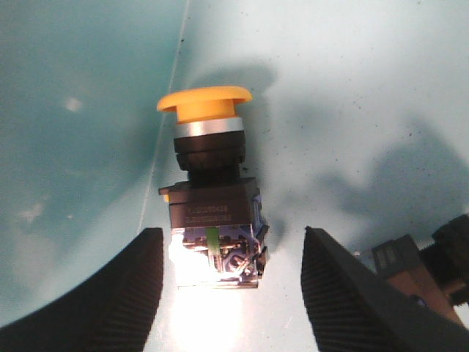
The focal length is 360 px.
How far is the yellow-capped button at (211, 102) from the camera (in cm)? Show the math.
Real size ~ 3.8 cm
Endpoints: (158, 109), (251, 98)
Apparent size = sqrt((251 - 158)**2 + (109 - 98)**2) = 94 px
Depth = focal length * real size / apparent size = 360 * 3.8 / 94 = 14.6 cm
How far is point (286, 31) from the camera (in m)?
0.174
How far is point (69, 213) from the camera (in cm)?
13.3
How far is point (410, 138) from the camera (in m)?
0.167
